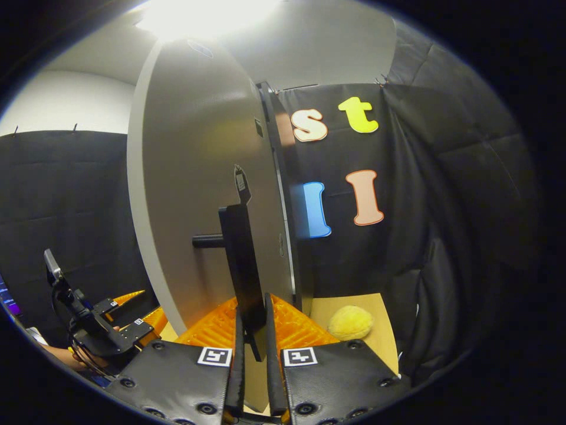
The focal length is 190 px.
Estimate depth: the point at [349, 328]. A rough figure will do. It's about 48cm away.
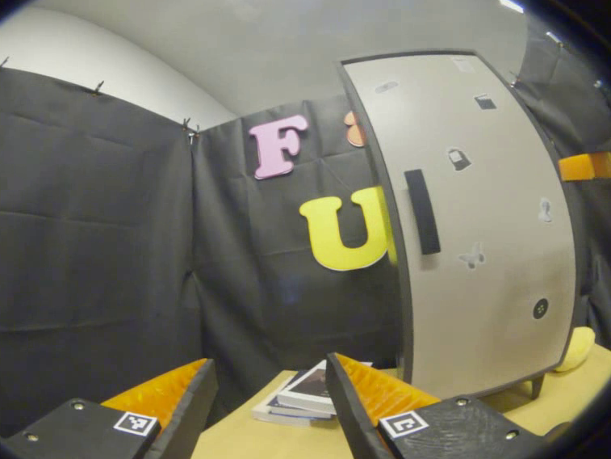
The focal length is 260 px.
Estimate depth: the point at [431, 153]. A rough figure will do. It's about 43cm away.
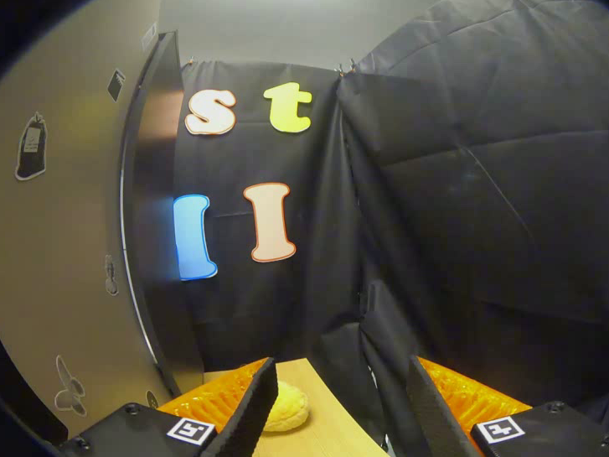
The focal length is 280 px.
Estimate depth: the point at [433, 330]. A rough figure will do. It's about 60cm away.
